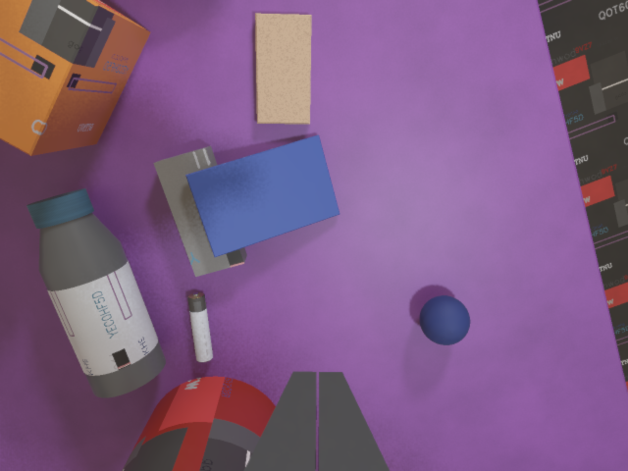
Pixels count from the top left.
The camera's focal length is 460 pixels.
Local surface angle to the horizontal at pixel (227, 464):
89 deg
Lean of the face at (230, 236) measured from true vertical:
75 deg
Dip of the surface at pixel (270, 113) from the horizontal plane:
0 deg
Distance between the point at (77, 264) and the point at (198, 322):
79 mm
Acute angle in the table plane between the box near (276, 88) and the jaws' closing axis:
89 deg
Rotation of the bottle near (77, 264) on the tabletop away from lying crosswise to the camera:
76 deg
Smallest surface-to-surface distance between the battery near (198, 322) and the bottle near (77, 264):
18 mm
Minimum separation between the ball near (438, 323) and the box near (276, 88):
129 mm
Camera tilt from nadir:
16 deg
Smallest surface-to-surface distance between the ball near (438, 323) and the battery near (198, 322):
133 mm
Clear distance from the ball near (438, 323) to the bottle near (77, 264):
159 mm
